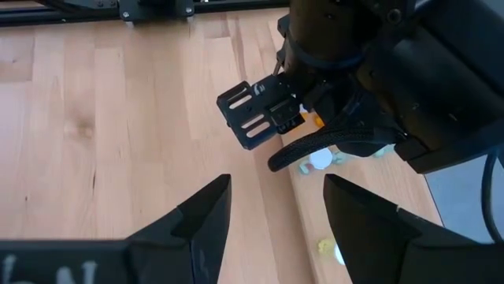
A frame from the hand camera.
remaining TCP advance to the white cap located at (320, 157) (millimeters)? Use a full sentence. Only counting the approach direction, the white cap located at (320, 157) is forward of the fingertip plane by 182 millimeters.
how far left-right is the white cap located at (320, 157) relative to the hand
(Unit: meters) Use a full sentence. The lateral move that lines the hand up with the white cap located at (320, 157) is 0.075 meters to the right.
